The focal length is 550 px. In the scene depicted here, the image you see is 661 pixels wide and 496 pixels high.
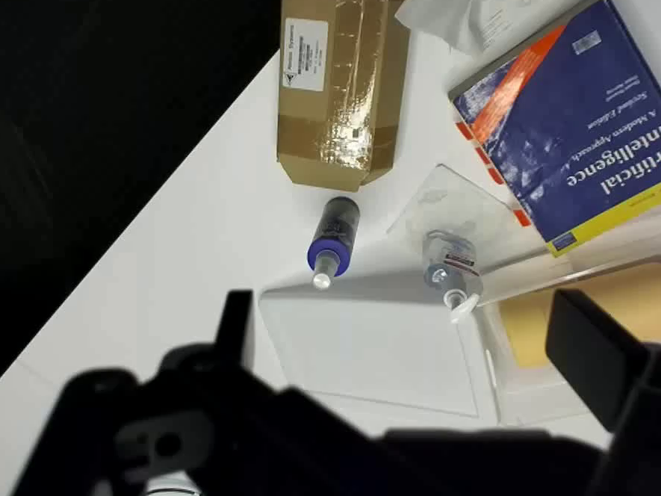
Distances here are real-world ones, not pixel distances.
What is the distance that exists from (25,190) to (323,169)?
1.42m

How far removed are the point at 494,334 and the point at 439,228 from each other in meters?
0.17

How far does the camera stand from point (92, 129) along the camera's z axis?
5.248ft

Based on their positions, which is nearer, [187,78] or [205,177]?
[205,177]

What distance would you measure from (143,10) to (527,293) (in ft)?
4.03

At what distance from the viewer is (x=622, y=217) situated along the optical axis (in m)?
0.68

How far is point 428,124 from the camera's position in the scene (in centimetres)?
70.7

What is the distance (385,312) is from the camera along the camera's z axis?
0.73 metres

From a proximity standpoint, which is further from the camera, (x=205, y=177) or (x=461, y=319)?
(x=205, y=177)

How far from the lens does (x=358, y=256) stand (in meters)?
0.81

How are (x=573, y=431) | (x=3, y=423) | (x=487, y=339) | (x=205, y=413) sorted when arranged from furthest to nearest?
1. (x=3, y=423)
2. (x=573, y=431)
3. (x=487, y=339)
4. (x=205, y=413)

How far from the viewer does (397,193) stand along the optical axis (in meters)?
0.76

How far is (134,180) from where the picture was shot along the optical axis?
5.431 feet

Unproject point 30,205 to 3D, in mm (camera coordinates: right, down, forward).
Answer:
(-988, -142, 1746)

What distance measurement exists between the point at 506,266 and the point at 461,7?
355 mm

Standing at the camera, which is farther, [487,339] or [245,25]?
[245,25]

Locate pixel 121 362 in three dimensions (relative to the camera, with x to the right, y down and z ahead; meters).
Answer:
(-0.381, 0.209, 0.977)

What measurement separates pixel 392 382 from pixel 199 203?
0.38 metres

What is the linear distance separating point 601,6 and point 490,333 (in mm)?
420

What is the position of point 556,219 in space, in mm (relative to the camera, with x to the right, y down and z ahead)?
(277, -35, 695)

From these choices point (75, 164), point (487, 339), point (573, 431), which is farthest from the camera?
point (75, 164)

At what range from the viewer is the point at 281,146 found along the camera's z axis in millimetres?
692

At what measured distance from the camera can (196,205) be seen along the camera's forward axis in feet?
2.64
